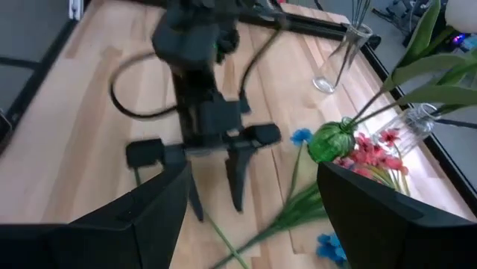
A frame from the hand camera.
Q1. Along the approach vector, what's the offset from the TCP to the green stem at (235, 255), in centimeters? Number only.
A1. 12.3

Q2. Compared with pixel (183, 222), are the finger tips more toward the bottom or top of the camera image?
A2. Top.

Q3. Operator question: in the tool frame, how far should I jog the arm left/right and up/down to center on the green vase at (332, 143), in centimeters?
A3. 13.6 right / 9.3 down

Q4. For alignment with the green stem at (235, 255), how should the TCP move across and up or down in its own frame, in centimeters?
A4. 1.2 left / 18.3 down

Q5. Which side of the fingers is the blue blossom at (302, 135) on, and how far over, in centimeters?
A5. 9.5 right

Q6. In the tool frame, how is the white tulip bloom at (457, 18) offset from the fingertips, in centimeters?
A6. 13.6 right / 7.0 up / 8.1 forward

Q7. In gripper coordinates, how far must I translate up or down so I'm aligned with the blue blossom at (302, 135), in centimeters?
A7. 9.0 down

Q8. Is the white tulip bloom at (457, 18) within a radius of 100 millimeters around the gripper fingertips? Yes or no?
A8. No.

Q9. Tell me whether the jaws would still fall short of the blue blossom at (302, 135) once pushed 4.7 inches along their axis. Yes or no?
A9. Yes.

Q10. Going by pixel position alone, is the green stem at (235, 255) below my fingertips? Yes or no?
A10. Yes.

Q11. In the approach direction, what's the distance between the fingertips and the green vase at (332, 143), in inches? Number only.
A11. 9.9

